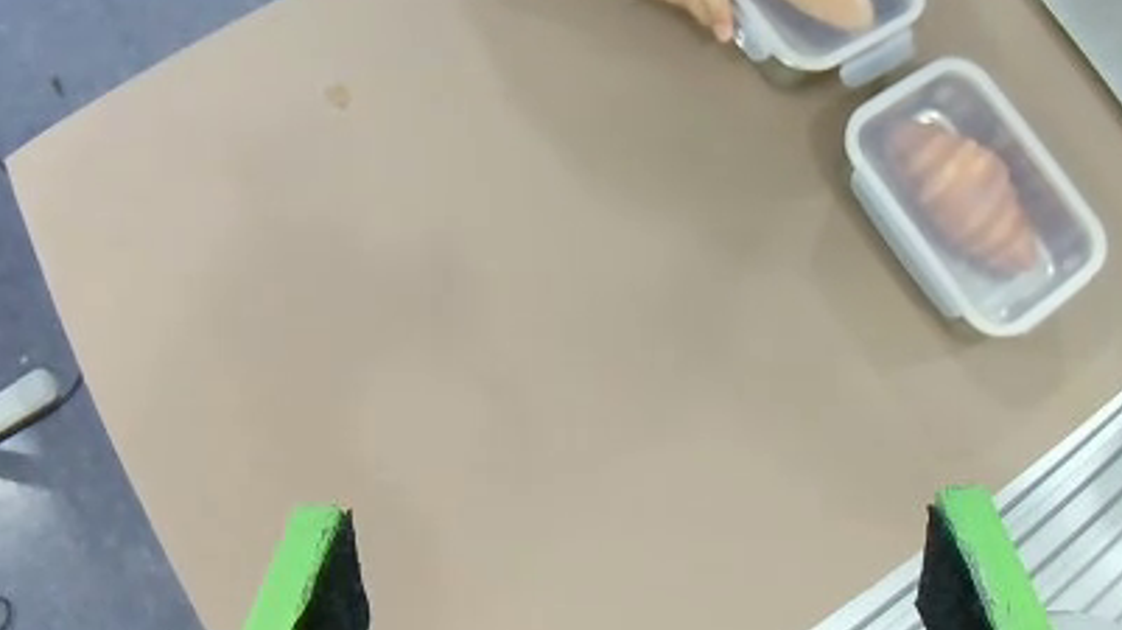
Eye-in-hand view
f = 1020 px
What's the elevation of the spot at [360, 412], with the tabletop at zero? 0.0 in
